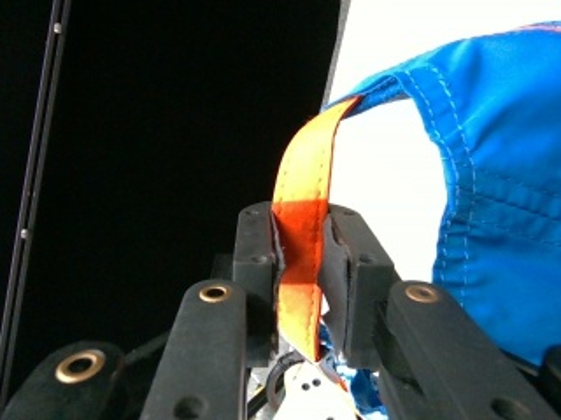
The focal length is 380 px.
**Question:** Please compute the straight-line distance between the spot at pixel (113, 37) and the spot at pixel (360, 158). I need it in inches. Roughly is fine. Spell it out.
**Answer:** thirty-four inches

**Question:** Is the spot at pixel (113, 37) nearer the camera than the spot at pixel (360, 158), or is it the reverse?
**Answer:** the spot at pixel (360, 158)

**Question:** Depth reading at the spot at pixel (60, 67)? I need it in inches. Roughly is fine. Spell it out.
**Answer:** thirty-nine inches

**Question:** From the spot at pixel (256, 116), how far is the spot at pixel (60, 67)? I need it in inches. Roughly is fine. Spell it out.
**Answer:** twenty-four inches

**Question:** Range to the spot at pixel (256, 116)? I need it in inches. Roughly is fine. Spell it out.
**Answer:** fifty-one inches

**Question:** What distance is the spot at pixel (386, 237) from the camera at? I need it in inches. Roughly is fine. Spell it out.
**Answer:** nineteen inches

**Question:** I want to know how far the spot at pixel (102, 88) is from the camera. I need it in inches. Roughly is fine. Spell it out.
**Answer:** forty-one inches

